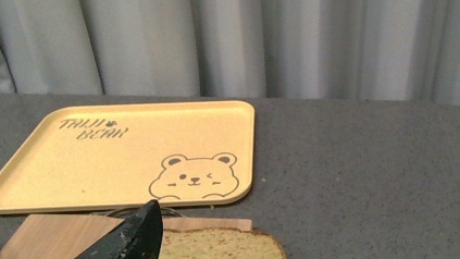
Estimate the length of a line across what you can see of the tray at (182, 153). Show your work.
True size ≈ 31.4 cm
Edge pixels: (8, 161), (253, 151)
Size in the image = √((253 − 8)² + (161 − 151)²) = 245 px
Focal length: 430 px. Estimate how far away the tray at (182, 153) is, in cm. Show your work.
Distance from the camera = focal length × true size / size in the image = 430 × 31.4 / 245 = 55.1 cm
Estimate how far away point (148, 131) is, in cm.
62.6
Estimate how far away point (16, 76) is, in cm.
73.2
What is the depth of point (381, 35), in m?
0.68
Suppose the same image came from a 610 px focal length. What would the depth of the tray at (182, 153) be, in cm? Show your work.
Distance from the camera = focal length × true size / size in the image = 610 × 31.4 / 245 = 78.2 cm
